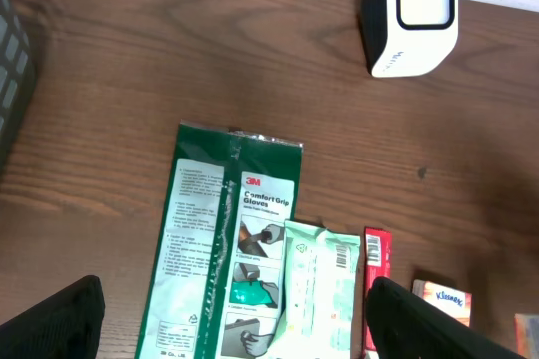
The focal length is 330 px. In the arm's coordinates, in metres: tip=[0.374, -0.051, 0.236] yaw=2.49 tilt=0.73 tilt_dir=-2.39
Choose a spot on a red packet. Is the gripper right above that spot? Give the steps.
Red packet: pixel (377, 237)
Going straight down, the gripper lands at: (195, 274)
Gap right in the image: about 0.197 m
Gap up in the image: about 0.040 m
Image right, in the arm's axes = (cos(yaw), sin(yaw)) = (cos(2.49), sin(2.49)) = (-0.795, 0.606)
Image up, in the arm's axes = (-sin(yaw), cos(yaw)) = (-0.606, -0.795)
Move = gap right * image right + gap up * image up = 0.197 * (-0.795, 0.606) + 0.040 * (-0.606, -0.795) = (-0.181, 0.088) m
Target = tip + move = (0.374, -0.051) + (-0.181, 0.088) = (0.193, 0.037) m
Length of the move = sqrt((-0.181)^2 + 0.088^2) = 0.201 m
Lined up (within 0.02 m)? 0.201 >= 0.02, so no
